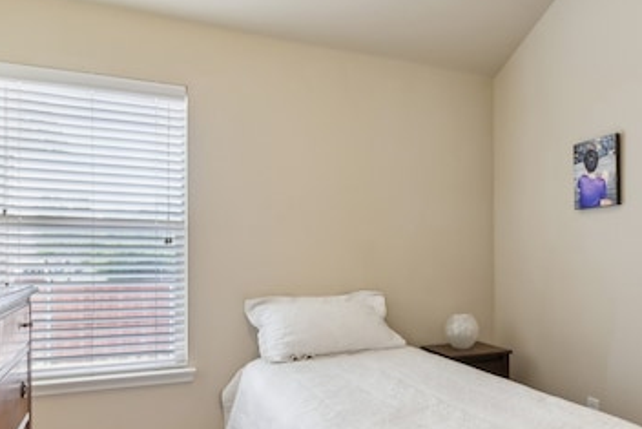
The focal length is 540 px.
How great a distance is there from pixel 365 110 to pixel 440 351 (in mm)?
1565

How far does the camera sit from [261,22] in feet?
10.3

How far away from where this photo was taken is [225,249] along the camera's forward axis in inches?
121

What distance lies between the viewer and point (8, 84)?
284cm

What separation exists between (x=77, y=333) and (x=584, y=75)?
301cm

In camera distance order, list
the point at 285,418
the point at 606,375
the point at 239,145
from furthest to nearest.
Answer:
1. the point at 239,145
2. the point at 606,375
3. the point at 285,418

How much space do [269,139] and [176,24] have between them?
29.9 inches

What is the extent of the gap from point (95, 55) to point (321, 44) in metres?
1.22

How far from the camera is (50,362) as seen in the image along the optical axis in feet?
9.14

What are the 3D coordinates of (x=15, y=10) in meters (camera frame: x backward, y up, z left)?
(-2.84, 0.96, 1.43)

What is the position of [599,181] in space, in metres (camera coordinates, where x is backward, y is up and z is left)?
(-2.72, 0.18, -1.49)

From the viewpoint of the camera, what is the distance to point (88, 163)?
2921 millimetres

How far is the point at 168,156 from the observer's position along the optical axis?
3.04 m

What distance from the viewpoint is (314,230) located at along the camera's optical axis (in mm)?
3241

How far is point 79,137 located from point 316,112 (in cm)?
127

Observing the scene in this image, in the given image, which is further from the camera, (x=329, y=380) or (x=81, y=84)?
(x=81, y=84)

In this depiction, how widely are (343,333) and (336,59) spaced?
1.66 m

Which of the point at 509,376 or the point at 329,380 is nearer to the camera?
the point at 329,380

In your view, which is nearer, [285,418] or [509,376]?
[285,418]

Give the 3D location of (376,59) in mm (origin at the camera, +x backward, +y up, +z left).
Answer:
(-3459, 975, -371)

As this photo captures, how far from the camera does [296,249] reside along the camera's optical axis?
3.20 metres

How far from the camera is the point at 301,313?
291 centimetres

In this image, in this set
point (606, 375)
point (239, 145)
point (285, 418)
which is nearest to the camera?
point (285, 418)
